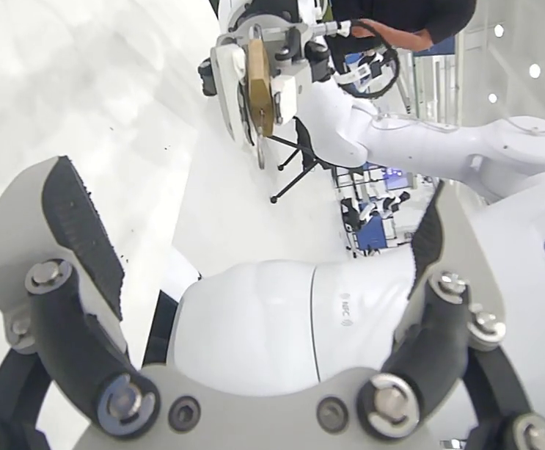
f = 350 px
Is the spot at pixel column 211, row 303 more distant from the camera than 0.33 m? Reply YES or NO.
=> YES
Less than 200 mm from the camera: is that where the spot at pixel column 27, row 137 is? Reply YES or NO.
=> NO
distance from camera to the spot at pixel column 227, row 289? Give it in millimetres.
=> 487
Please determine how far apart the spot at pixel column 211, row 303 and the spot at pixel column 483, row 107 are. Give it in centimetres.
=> 630.9
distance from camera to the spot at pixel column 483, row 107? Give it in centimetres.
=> 537.1
